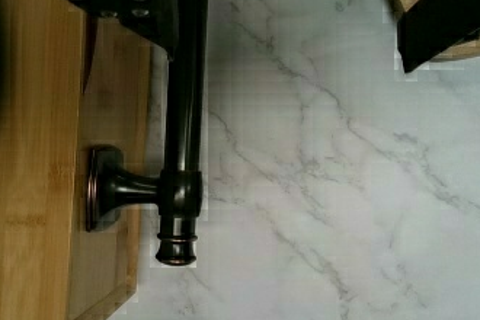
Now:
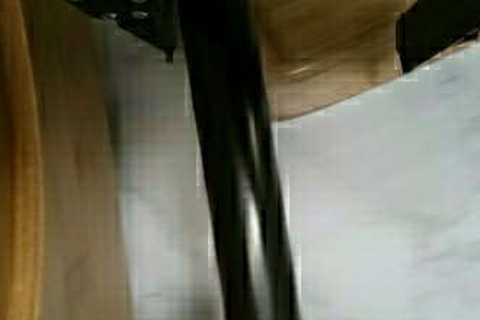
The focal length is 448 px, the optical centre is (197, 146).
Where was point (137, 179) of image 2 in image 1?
[329, 84]
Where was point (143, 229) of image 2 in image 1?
[326, 116]
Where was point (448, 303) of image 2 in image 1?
out of view
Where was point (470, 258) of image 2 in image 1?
out of view
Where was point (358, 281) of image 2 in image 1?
[464, 174]
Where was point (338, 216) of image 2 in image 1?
[460, 130]
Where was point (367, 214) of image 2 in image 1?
out of view
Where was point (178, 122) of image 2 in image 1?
[364, 52]
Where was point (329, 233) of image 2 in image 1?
[452, 140]
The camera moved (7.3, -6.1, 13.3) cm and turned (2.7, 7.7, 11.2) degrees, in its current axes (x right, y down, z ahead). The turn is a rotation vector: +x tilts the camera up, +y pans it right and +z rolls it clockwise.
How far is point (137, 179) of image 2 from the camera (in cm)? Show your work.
In image 1: (329, 84)
Lens distortion: small
Without the rotation = (329, 84) rotated by (-2.7, -7.7, -11.2) degrees = (254, 89)
Disparity in x = 254 − 137 = 117 px
Pixels from centre = 254 − 197 = 57 px
Depth = (focal length × move right − pixels from centre × move ahead) ÷ disparity = (448 × 7.3 − 57 × 13.3) ÷ 117 = (3270.4 − 758.1) ÷ 117 = 2512.3 ÷ 117 = 21.5 cm
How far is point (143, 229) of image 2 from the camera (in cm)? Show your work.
In image 1: (326, 116)
Lens distortion: small
Without the rotation = (326, 116) rotated by (-2.7, -7.7, -11.2) degrees = (257, 120)
Disparity in x = 257 − 143 = 114 px
Pixels from centre = 257 − 197 = 60 px
Depth = (focal length × move right − pixels from centre × move ahead) ÷ disparity = (448 × 7.3 − 60 × 13.3) ÷ 114 = (3270.4 − 798) ÷ 114 = 2472.4 ÷ 114 = 21.7 cm
